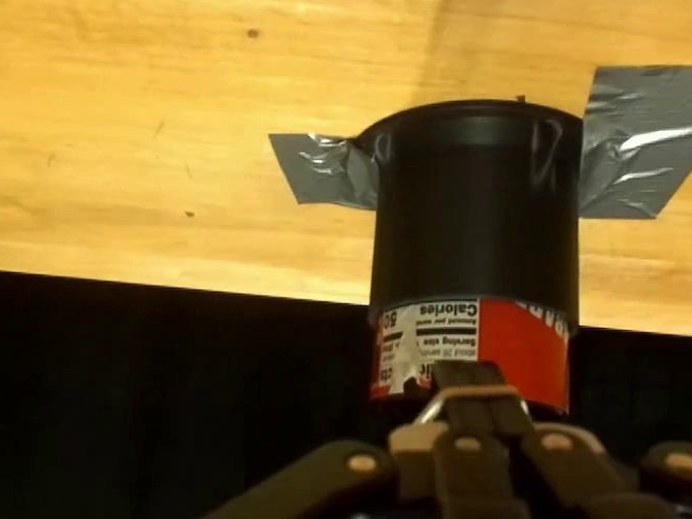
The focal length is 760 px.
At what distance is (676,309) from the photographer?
1.602 ft

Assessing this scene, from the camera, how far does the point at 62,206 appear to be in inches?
15.69

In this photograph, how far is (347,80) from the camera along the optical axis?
10.25 inches

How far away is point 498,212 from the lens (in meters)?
0.268

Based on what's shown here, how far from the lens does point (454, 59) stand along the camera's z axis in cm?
24.4

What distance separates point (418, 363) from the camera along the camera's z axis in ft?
0.848

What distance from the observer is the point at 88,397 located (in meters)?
0.709

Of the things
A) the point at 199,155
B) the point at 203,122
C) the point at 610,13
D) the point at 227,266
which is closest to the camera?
the point at 610,13

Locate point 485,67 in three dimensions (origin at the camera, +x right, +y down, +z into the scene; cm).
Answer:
(4.5, -6.1, 24.8)

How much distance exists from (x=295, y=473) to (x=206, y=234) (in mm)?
315

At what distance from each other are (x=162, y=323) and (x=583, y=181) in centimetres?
50.3

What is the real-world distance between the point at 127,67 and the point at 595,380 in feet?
2.183

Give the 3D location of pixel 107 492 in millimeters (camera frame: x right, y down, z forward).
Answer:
(-221, 217, 687)

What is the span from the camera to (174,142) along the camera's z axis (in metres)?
0.317

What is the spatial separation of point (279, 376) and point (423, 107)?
47.6cm

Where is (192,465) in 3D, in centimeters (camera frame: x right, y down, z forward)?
(-14.3, 19.3, 69.3)

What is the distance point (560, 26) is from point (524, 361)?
107 mm

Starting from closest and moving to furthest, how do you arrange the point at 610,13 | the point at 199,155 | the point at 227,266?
the point at 610,13
the point at 199,155
the point at 227,266

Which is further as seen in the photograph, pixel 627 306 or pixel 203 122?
pixel 627 306

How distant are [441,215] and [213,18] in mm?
100

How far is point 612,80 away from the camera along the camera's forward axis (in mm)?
250

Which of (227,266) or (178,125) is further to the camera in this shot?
(227,266)

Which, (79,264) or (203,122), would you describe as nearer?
(203,122)
